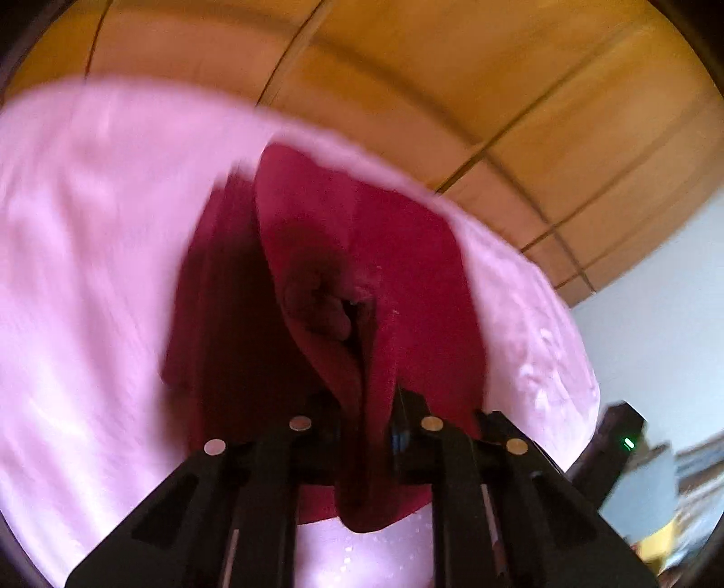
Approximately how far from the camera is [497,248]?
542mm

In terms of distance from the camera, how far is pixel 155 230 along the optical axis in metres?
0.149

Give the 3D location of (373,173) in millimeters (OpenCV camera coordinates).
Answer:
(22, -199, 392)

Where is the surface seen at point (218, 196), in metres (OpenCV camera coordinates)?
(-0.115, -0.087, 0.196)

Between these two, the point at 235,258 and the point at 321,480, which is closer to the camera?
the point at 321,480

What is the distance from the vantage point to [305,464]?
0.214 feet

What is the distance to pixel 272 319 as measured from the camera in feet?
0.521

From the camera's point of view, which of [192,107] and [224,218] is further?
[192,107]

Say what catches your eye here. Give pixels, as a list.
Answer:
- folded dark-red knit garment [407,281]
- pink quilted bedspread [91,253]
- green light [627,441]

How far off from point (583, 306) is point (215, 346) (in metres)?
1.591

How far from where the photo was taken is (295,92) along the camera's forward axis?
1.108 ft

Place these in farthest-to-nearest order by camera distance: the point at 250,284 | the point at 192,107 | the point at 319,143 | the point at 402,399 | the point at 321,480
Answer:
the point at 319,143, the point at 192,107, the point at 250,284, the point at 402,399, the point at 321,480

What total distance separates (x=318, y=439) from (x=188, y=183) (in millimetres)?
228

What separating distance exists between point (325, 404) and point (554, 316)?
836 millimetres

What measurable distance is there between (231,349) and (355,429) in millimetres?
87

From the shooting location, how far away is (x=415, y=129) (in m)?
0.417

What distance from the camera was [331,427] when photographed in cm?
7.9

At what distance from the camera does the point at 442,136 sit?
16.92 inches
